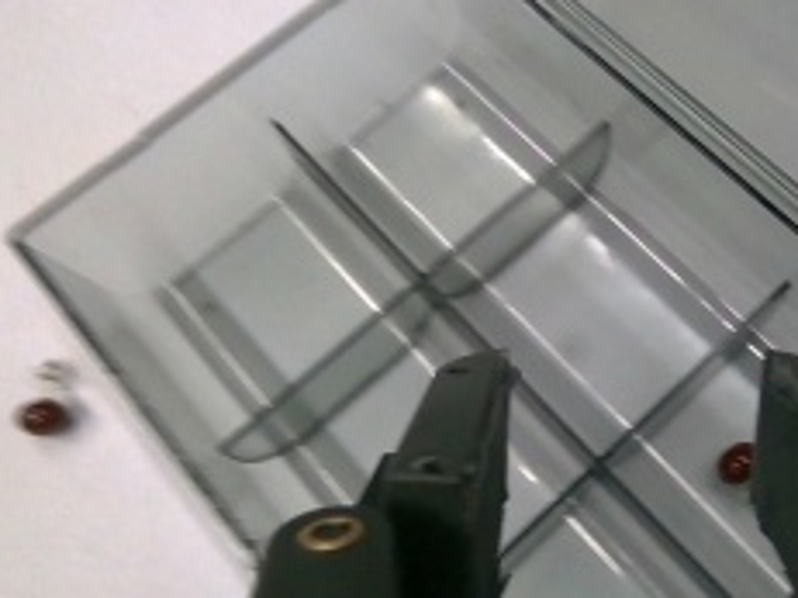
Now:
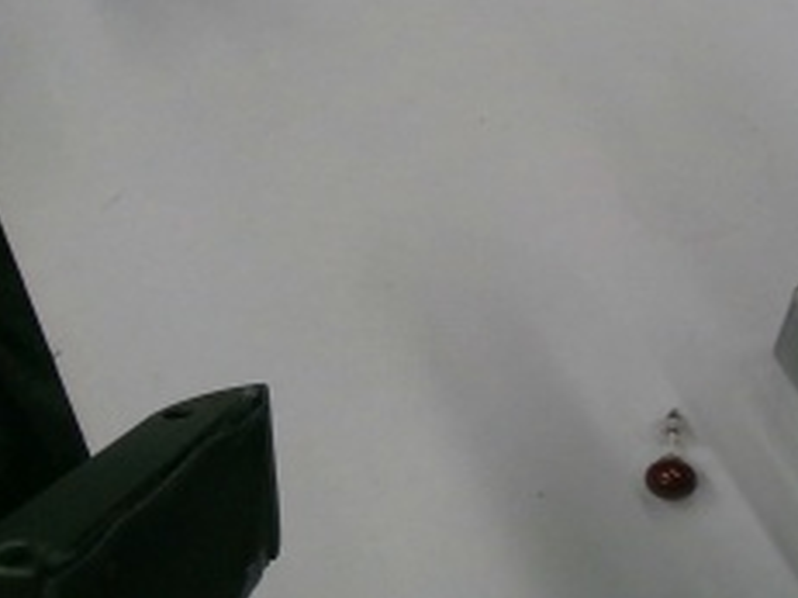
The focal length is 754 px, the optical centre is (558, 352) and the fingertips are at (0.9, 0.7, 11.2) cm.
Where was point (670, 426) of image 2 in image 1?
[44, 376]
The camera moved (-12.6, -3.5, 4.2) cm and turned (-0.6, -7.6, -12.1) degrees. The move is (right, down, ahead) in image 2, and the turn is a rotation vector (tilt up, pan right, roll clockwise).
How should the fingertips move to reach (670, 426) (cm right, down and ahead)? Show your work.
Same point in image 1: (44, 376)
Lens distortion: small
Without the rotation = (44, 376) rotated by (0.6, 7.6, 12.1) degrees = (185, 276)
Shift in x = 185 - 670 = -485 px
Pixels from centre = 185 - 558 = -373 px
Depth = (focal length * move right - pixels from centre * move ahead) / shift = (754 * (-12.6) - (-373) * 4.2) / (-485) = (-9500.4 - (-1566.6)) / (-485) = -7933.8 / (-485) = 16.4 cm
Right of the camera = (x - centre x) * depth / focal length = (670 - 558) * 16.4 / 754 = 2.4 cm
Down from the camera = (y - centre y) * depth / focal length = (426 - 352) * 16.4 / 754 = 1.6 cm
From the fingertips = (right, down, depth) - fingertips = (2.4, 1.6, 16.4) - (0.9, 0.7, 11.2) = (1.5, 0.9, 5.2) cm
Between the fingers? no
